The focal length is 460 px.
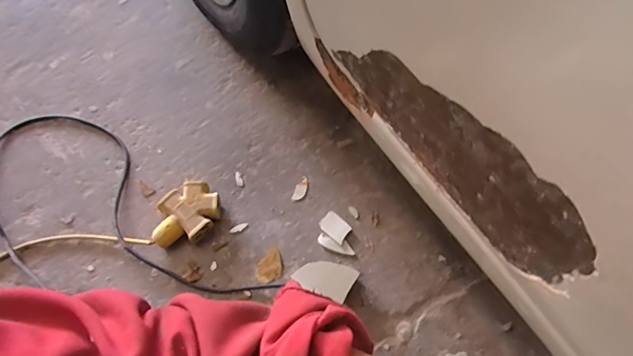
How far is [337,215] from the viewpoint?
746 millimetres

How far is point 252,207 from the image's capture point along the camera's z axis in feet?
2.474

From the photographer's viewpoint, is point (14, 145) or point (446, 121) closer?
point (446, 121)

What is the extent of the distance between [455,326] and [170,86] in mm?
643

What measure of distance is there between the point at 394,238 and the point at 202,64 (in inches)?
19.56

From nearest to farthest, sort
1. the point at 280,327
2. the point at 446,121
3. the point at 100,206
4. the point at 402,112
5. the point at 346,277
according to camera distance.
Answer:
the point at 280,327, the point at 446,121, the point at 402,112, the point at 346,277, the point at 100,206

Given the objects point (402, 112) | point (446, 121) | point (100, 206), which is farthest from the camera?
point (100, 206)

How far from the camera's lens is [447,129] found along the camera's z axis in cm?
35.8

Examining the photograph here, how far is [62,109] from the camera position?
2.712 feet

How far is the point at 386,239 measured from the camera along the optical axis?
728 millimetres

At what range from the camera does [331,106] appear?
0.841 metres

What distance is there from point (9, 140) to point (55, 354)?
729 mm

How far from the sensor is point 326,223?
738mm

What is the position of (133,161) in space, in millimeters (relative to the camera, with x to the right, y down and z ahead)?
(-312, -28, 776)

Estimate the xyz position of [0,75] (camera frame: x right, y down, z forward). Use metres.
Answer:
(-0.591, -0.191, 0.851)

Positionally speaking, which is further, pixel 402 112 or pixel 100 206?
pixel 100 206

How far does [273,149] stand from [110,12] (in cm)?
46.7

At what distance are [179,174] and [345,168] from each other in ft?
0.931

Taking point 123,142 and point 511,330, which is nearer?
point 511,330

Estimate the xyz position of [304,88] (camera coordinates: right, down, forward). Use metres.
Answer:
(-0.023, -0.170, 0.870)

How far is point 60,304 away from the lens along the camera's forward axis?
8.66 inches

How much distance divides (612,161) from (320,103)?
1.594 feet

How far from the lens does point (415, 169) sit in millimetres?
724
